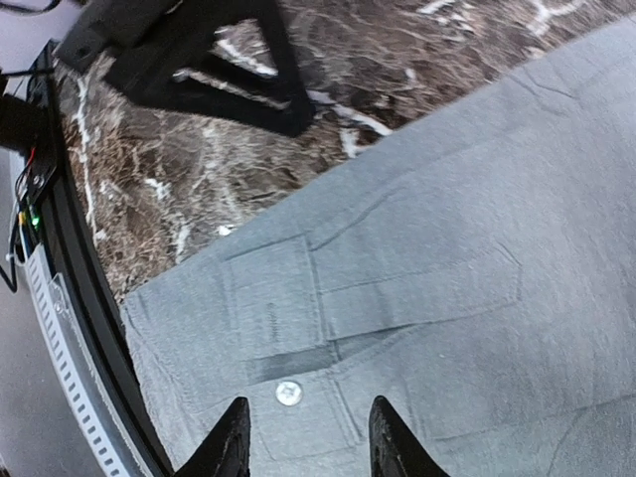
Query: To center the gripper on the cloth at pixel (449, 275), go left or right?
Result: right
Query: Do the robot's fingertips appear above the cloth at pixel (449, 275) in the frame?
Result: no
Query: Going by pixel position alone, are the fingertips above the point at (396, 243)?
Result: no
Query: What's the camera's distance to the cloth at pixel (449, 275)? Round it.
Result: about 16 cm
